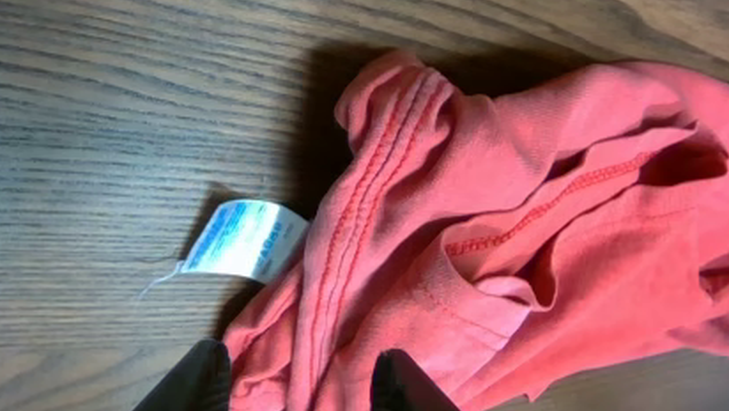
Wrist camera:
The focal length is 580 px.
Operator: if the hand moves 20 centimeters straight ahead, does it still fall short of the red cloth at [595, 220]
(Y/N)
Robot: N.
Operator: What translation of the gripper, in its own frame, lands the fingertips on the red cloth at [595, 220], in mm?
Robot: Right 105 millimeters, down 36 millimeters, forward 106 millimeters.
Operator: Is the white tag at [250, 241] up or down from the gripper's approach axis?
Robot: Down.
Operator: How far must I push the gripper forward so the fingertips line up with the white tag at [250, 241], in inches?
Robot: 3.6 inches.
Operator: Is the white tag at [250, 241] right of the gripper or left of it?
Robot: Left.
